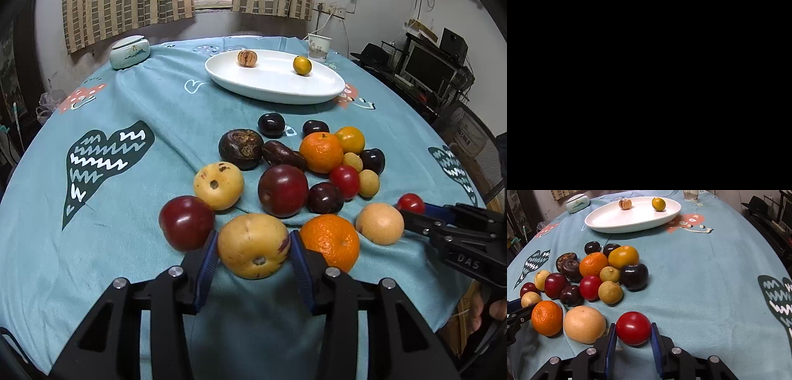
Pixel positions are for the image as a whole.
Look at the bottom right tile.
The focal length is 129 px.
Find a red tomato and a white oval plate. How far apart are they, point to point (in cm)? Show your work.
Red tomato: at (633, 328), depth ≈ 10.2 cm
White oval plate: at (614, 222), depth ≈ 29.3 cm
Offset across the image ≈ 21.8 cm
Depth offset = 29.3 − 10.2 = 19.1 cm
Distance = √(offset across the image² + depth offset²) = √(21.8² + 19.1²) = 29.0 cm
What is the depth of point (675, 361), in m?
0.07
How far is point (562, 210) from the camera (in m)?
1.12
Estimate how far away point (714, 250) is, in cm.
17.8
